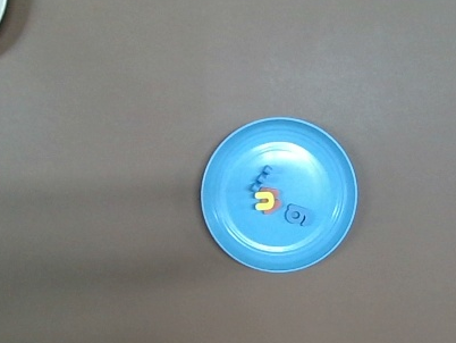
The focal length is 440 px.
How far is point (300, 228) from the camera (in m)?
0.58
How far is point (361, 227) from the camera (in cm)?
59.0
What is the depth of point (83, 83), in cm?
54.0
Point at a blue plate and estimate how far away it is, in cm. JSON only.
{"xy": [278, 184], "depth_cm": 57.1}
